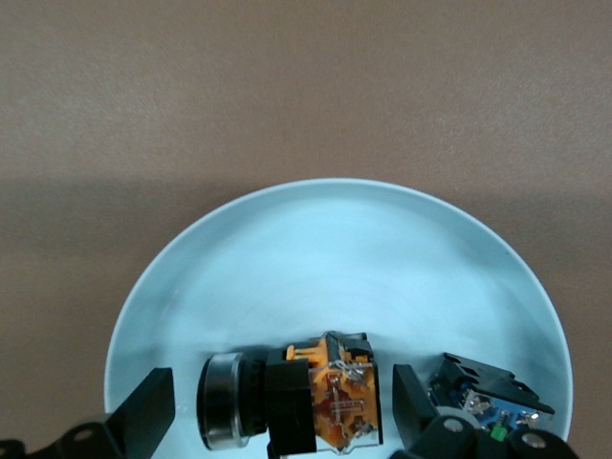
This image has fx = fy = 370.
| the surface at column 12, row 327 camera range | 0.17 m |
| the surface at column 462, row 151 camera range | 0.15 m |
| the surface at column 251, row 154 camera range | 0.15 m |
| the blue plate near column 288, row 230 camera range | 0.15 m |
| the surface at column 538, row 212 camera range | 0.15 m |
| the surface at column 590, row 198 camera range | 0.15 m |
